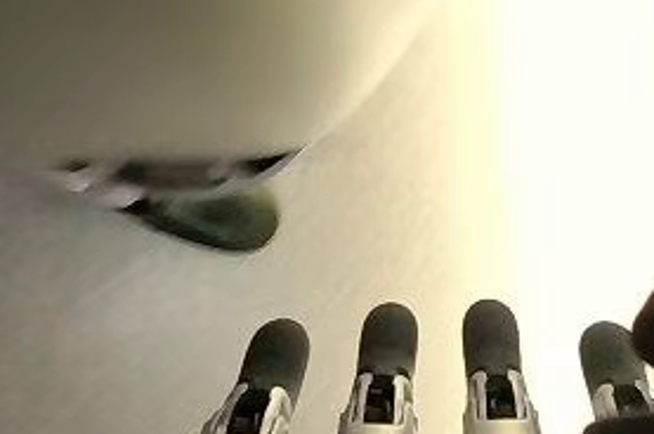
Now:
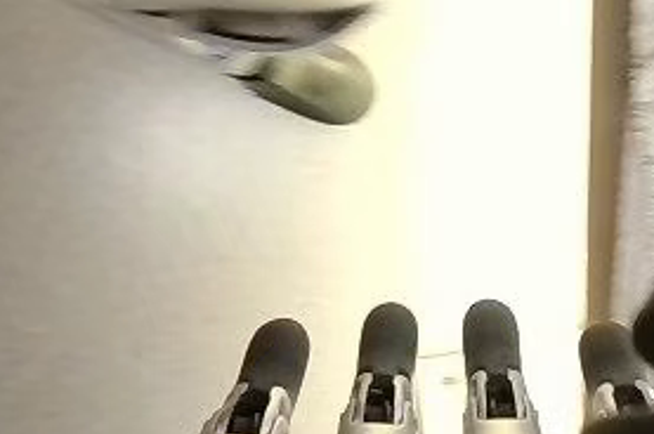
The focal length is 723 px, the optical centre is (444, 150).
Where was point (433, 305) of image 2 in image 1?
out of view
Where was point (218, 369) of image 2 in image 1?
out of view
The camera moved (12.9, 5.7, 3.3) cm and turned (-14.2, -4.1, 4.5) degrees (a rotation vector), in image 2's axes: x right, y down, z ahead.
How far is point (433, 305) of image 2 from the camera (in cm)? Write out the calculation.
Same point in image 1: out of view, so can't triangulate
Estimated depth ≈ 59.2 cm
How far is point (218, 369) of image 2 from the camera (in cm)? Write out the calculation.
Same point in image 1: out of view, so can't triangulate
Estimated depth ≈ 57.3 cm
